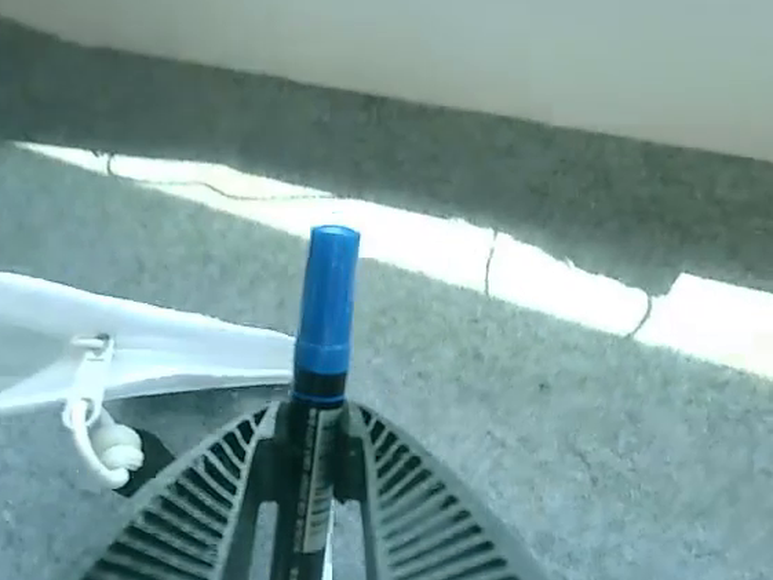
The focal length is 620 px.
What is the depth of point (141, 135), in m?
0.506
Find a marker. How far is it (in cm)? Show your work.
Position in the image: (325, 316)
Opposite edges: (278, 426), (335, 432)
Apparent size = √((335 − 278)² + (432 − 426)²) = 57 px
Real size ≈ 1.2 cm
Depth = focal length × real size ÷ apparent size = 620 × 1.2 ÷ 57 = 13.1 cm
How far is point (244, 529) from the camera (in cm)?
9.8
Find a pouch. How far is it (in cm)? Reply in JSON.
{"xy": [43, 345], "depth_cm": 19.8}
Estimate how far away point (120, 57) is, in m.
0.576
